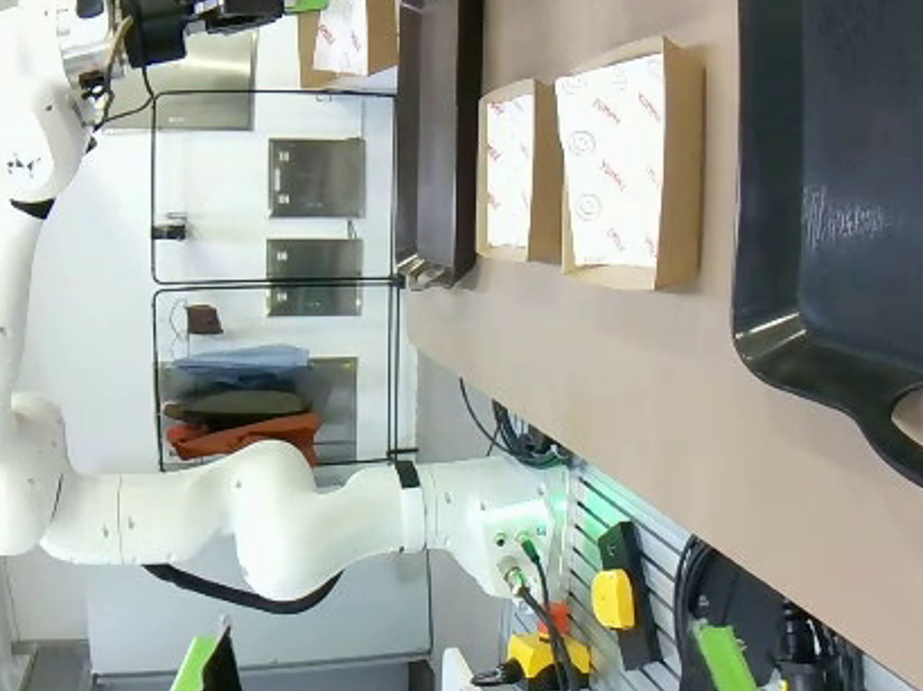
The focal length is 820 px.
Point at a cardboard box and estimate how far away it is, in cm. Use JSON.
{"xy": [526, 226], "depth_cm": 61.8}
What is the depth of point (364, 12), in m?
0.584
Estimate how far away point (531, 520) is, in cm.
99.7
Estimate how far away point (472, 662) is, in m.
3.804
